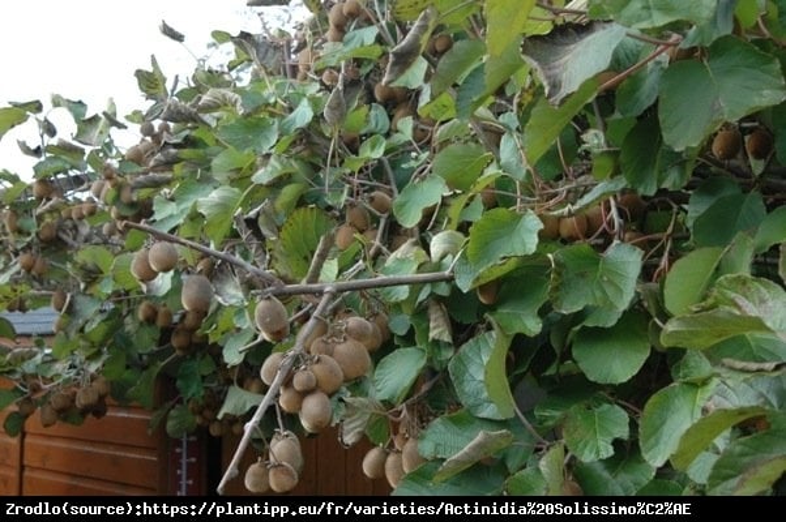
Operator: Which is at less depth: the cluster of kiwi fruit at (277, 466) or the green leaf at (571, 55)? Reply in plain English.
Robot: Between the cluster of kiwi fruit at (277, 466) and the green leaf at (571, 55), the one more in the foreground is the green leaf.
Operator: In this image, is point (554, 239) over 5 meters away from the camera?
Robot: No
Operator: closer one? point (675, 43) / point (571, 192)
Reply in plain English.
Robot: Between point (571, 192) and point (675, 43), the nearer to the camera turns out to be point (675, 43).
